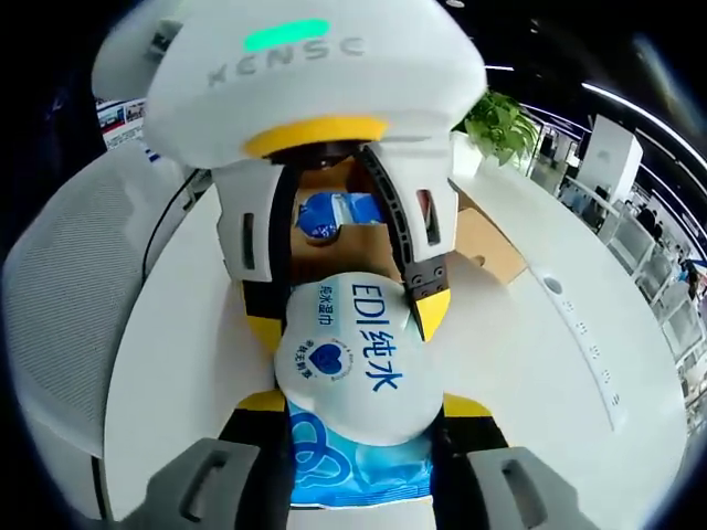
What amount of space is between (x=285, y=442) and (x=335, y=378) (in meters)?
0.033

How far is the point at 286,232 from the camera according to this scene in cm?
10.5

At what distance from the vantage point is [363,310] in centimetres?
11.6

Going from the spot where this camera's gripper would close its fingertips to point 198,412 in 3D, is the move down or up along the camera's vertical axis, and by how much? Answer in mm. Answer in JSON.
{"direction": "down", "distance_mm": 47}

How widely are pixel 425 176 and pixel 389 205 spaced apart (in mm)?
20

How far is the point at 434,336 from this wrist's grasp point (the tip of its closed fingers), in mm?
96

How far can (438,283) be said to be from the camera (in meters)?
0.117

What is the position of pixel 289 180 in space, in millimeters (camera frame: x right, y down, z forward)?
(-31, -45, 89)

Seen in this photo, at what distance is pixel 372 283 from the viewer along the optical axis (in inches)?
5.25

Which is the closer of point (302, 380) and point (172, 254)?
point (302, 380)

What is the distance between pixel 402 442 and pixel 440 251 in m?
0.085

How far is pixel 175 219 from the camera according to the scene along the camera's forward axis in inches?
11.98

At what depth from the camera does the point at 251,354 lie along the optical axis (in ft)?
0.580

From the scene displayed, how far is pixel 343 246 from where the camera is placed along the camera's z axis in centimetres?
16.4

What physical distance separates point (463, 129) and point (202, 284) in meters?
0.636

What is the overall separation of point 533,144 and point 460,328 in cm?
57.6

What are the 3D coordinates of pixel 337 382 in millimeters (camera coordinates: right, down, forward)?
(-10, 38, 85)

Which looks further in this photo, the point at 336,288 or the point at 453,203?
the point at 336,288

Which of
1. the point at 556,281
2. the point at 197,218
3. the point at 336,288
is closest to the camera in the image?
the point at 336,288

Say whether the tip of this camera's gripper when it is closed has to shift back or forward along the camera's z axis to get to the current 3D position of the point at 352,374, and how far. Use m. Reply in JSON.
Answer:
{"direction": "back", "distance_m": 0.040}

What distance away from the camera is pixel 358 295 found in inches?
4.89

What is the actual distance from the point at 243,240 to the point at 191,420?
0.513 feet

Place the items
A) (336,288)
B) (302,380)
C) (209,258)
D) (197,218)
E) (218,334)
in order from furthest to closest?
1. (197,218)
2. (209,258)
3. (218,334)
4. (336,288)
5. (302,380)

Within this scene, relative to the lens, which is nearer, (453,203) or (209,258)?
(453,203)

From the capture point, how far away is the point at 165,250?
263mm

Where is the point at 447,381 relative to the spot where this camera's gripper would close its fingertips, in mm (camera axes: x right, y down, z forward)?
(60, 26, 48)

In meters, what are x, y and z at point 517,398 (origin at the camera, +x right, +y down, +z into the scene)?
(0.142, 0.104, 0.162)
